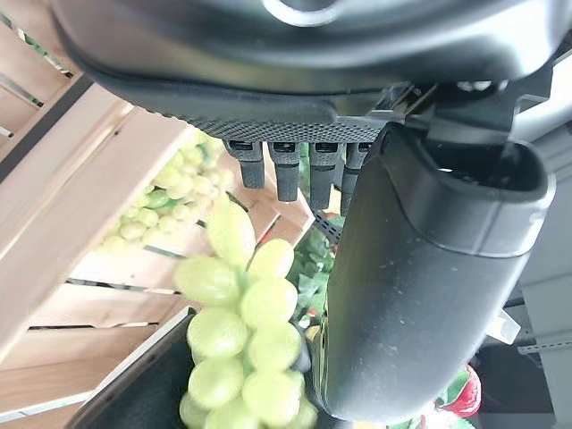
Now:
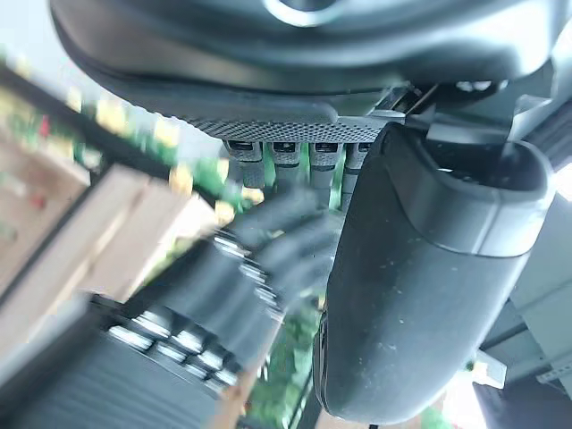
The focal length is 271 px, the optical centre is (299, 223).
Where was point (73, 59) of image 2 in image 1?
on the gripper
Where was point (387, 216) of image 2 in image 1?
on the gripper
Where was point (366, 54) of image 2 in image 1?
on the gripper
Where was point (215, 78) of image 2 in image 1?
on the gripper
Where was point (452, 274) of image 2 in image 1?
on the gripper
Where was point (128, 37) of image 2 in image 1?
on the gripper
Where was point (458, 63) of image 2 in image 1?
on the gripper
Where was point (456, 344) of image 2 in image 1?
on the gripper
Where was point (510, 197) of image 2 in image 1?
on the gripper
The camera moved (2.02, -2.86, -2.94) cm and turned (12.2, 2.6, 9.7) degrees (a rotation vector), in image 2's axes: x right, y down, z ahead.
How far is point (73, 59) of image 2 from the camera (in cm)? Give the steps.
Same point in image 1: it moves with the camera, so can't triangulate
Estimated depth: about 5.1 cm
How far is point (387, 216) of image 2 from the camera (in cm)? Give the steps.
Same point in image 1: it moves with the camera, so can't triangulate
Estimated depth: about 6.3 cm
